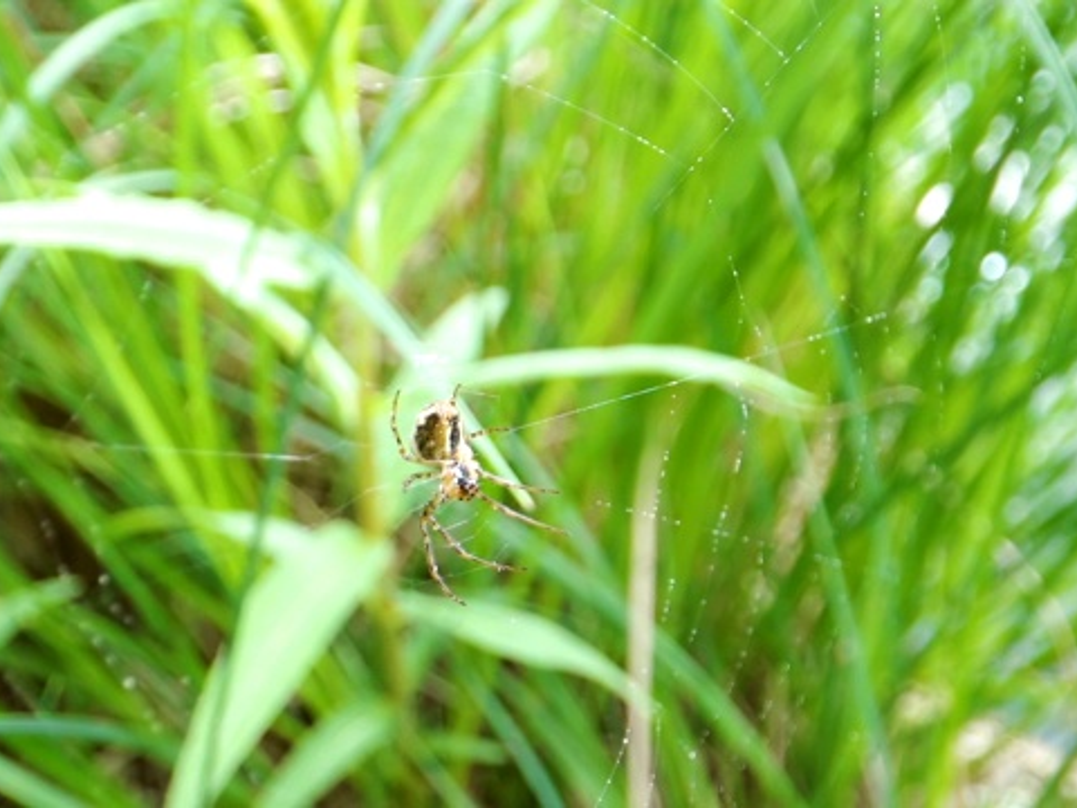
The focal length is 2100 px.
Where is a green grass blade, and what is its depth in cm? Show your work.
Pixel: (519, 638)
Opposite edges: (400, 595), (645, 694)
Apparent size = sqrt((645 - 400)^2 + (694 - 595)^2) = 264 px
True size ≈ 3.3 cm
Distance from the camera = focal length * true size / apparent size = 2100 * 3.3 / 264 = 26.2 cm
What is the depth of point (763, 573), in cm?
29.8
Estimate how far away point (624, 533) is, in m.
0.29
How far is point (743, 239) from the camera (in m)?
0.28
